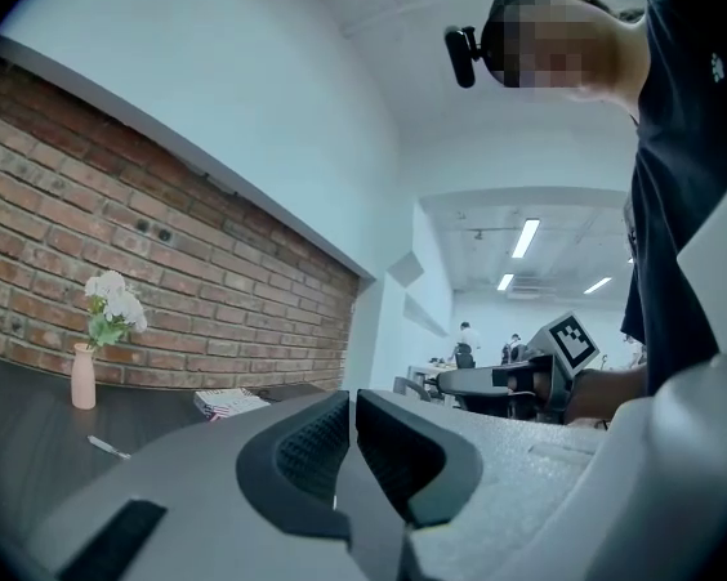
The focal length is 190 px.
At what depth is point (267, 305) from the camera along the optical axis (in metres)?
0.729

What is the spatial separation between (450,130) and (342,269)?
1.637 metres

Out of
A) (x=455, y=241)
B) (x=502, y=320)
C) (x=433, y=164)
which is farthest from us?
(x=502, y=320)

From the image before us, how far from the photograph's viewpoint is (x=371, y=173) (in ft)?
3.868

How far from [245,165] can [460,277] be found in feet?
15.337

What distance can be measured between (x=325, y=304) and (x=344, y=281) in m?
0.221

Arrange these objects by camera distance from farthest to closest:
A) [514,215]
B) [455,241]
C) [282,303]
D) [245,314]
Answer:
[455,241], [514,215], [282,303], [245,314]

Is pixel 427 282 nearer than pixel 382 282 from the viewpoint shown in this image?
No

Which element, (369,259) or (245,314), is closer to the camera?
(245,314)

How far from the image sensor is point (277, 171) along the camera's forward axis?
1.914ft

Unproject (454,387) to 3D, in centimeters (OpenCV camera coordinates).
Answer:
(9.9, 10.5, 18.8)

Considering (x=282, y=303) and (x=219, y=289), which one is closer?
(x=219, y=289)

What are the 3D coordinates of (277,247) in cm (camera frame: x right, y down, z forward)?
(-35.8, -17.9, 76.3)

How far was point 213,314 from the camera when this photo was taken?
1.769 ft

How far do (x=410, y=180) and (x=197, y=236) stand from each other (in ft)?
5.059

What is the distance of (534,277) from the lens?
11.301 feet

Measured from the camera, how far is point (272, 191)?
57.4cm

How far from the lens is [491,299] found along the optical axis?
4.079m

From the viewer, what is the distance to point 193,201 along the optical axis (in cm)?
46.0

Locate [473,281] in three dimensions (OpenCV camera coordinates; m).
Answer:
(2.637, -0.218, 4.323)

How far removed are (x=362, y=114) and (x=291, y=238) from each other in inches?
41.63

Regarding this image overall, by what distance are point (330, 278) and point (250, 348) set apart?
559mm

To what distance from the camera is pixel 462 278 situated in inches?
172.01
